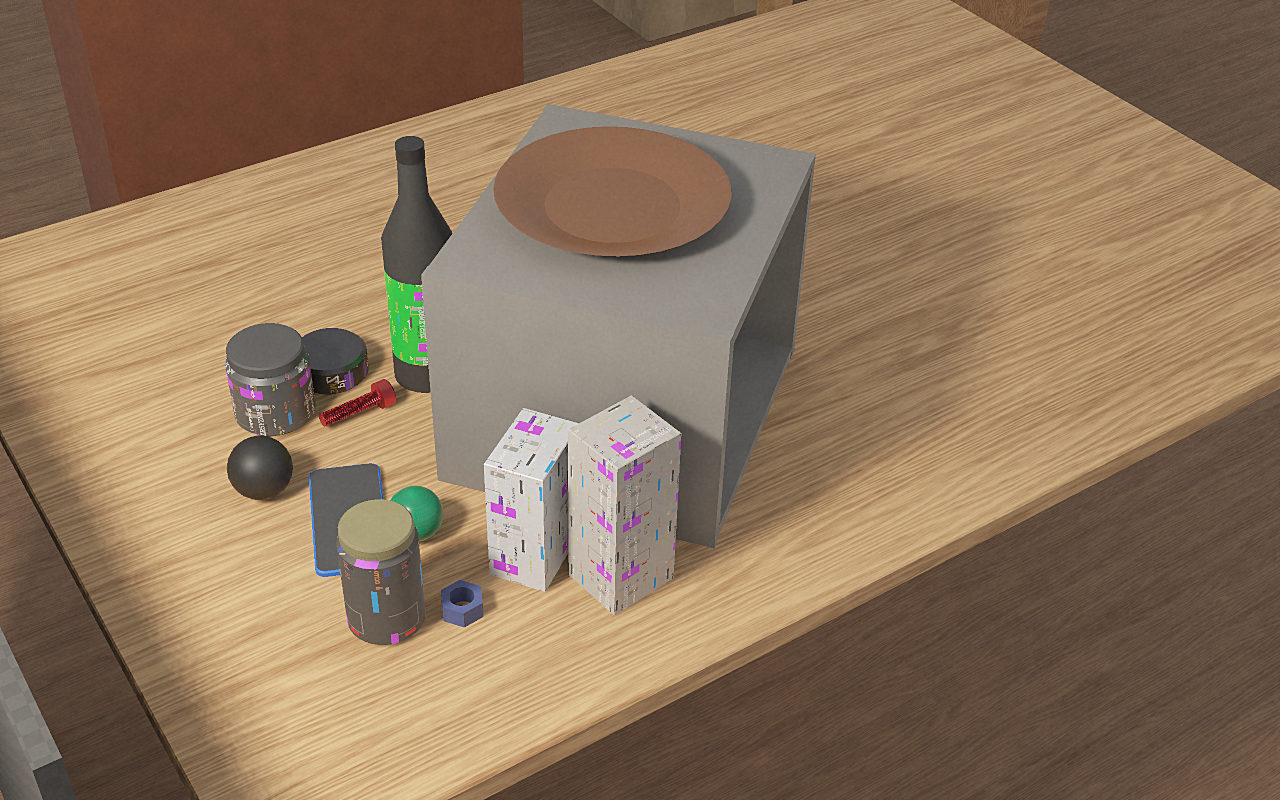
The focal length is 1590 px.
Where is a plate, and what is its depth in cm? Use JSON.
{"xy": [612, 191], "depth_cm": 162.2}
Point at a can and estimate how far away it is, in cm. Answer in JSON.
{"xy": [336, 359], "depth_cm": 177.7}
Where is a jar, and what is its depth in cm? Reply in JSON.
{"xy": [381, 572], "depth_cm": 143.7}
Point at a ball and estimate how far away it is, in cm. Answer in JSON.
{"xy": [421, 509], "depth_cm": 157.7}
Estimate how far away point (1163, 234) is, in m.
2.07
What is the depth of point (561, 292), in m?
1.49
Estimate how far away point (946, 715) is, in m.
2.50
